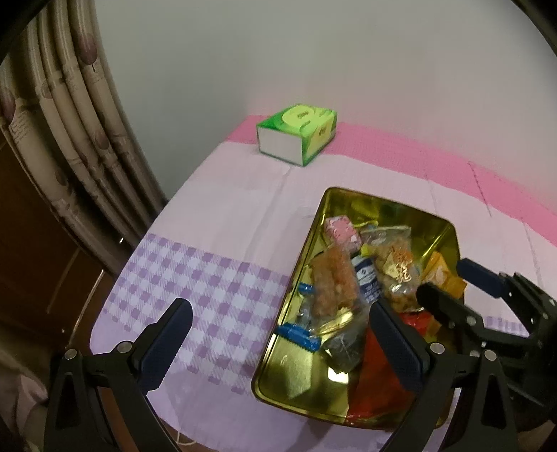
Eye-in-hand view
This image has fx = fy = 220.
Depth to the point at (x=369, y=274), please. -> ~21.5 cm
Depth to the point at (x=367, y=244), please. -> ~22.6 cm
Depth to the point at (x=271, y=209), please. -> ~30.2 cm
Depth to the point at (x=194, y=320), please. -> ~21.0 cm
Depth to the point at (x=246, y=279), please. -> ~23.8 cm
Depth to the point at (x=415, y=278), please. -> ~18.1 cm
